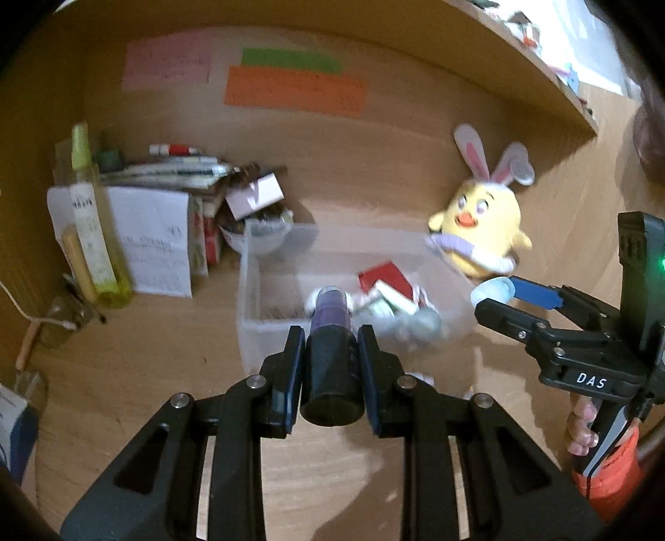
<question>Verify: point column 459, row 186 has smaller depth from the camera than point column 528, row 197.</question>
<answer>No</answer>
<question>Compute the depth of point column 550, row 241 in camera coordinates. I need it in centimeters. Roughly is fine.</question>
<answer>33 cm</answer>
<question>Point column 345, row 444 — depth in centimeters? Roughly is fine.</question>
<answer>18 cm</answer>
